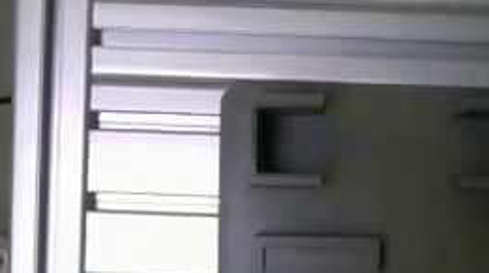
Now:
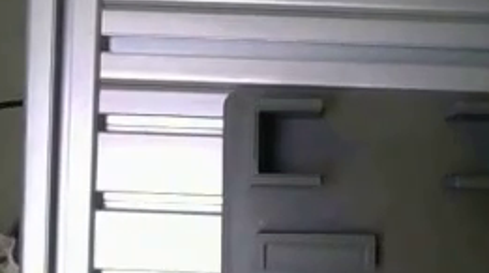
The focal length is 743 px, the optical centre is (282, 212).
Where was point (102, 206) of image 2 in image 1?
[93, 207]
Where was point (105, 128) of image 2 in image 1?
[97, 125]
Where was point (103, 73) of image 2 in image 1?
[95, 69]
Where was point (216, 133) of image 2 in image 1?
[212, 131]
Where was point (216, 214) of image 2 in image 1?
[212, 215]
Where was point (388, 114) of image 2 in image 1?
[393, 112]
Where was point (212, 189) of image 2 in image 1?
[208, 190]
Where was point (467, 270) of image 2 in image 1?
out of view
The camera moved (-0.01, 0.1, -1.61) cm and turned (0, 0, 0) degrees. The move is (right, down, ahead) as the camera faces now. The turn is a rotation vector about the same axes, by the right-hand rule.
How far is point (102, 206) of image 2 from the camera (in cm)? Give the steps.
Same point in image 1: (93, 207)
Lens distortion: small
Corrected for the turn = (93, 207) rotated by (0, 0, 0) degrees = (93, 207)
Parallax in x = 93 - 102 = -9 px, too small to triangulate
Depth by eye ≈ 37.8 cm
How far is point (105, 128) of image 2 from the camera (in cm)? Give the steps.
Same point in image 1: (97, 125)
Lens distortion: small
Corrected for the turn = (97, 125) rotated by (0, 0, 0) degrees = (97, 125)
Parallax in x = 97 - 105 = -8 px, too small to triangulate
Depth by eye ≈ 37.7 cm
